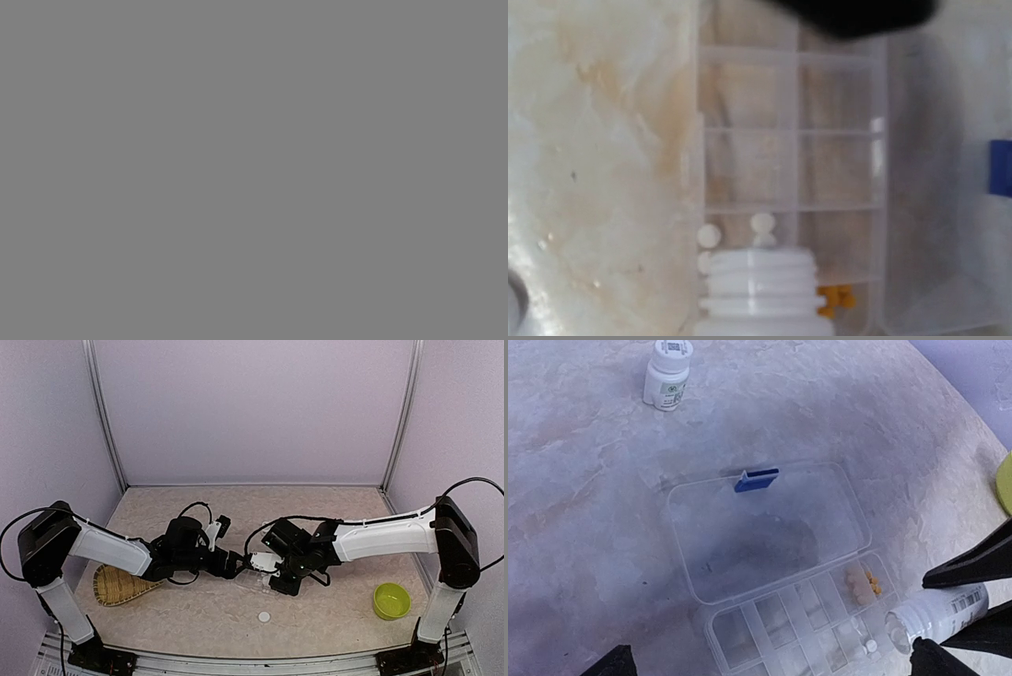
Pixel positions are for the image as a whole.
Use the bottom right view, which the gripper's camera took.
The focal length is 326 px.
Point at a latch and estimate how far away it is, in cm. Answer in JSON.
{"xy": [756, 477], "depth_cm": 20.8}
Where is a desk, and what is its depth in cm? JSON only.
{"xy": [585, 484], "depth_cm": 17.1}
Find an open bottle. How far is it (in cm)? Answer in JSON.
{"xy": [927, 618], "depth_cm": 14.1}
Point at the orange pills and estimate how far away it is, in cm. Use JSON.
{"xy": [871, 579], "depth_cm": 22.0}
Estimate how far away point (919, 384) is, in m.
0.43
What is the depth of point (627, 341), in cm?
24.0
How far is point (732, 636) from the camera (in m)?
0.17
